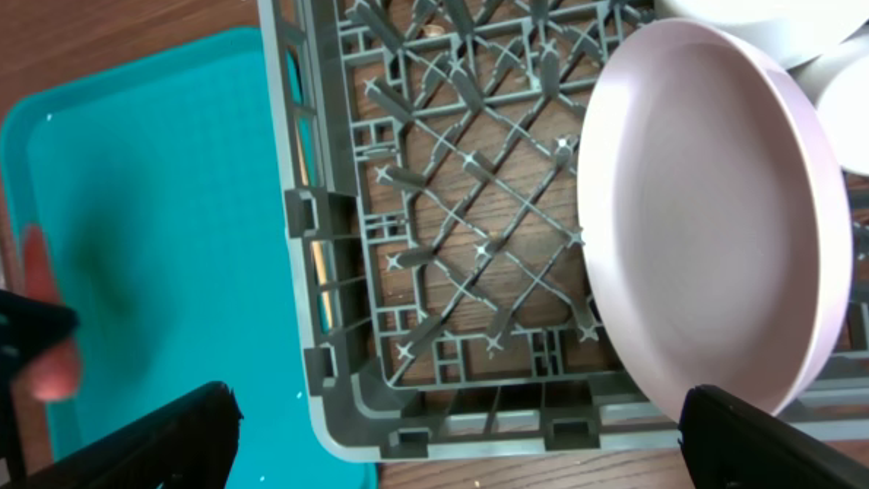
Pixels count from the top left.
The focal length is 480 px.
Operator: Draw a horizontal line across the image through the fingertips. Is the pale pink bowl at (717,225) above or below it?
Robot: Above.
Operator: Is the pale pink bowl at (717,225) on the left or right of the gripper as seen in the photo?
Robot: Right.
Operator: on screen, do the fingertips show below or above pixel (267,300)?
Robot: Below.
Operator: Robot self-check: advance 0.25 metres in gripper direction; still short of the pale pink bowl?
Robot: No.
